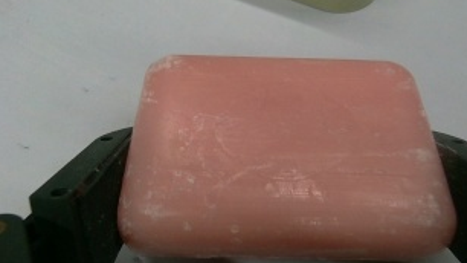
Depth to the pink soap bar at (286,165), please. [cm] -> I'd say 6.9 cm.
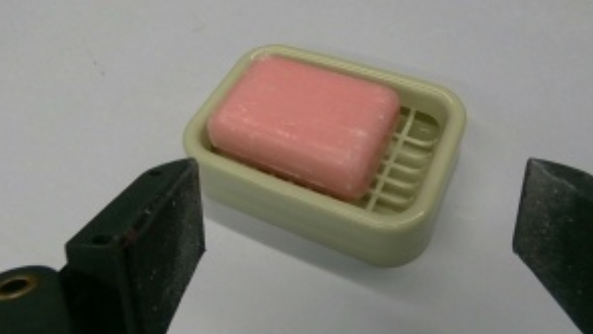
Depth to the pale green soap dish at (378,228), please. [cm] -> I'd say 17.3 cm.
